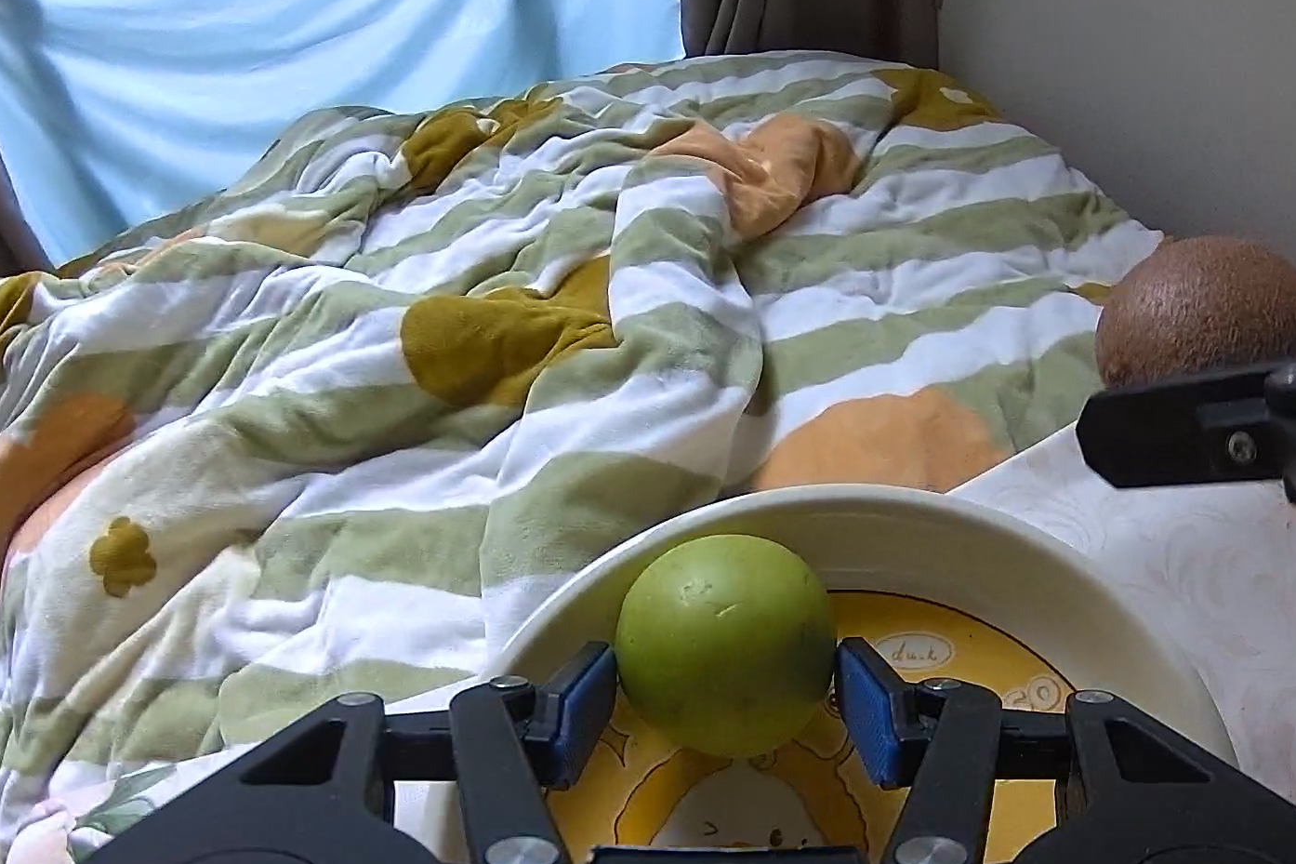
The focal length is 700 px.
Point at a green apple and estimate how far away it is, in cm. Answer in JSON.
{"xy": [724, 639], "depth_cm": 13.1}
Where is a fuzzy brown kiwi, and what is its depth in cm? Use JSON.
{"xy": [1204, 303], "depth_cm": 9.5}
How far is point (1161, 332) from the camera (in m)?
0.10
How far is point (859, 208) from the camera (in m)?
0.64
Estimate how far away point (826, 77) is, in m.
0.83
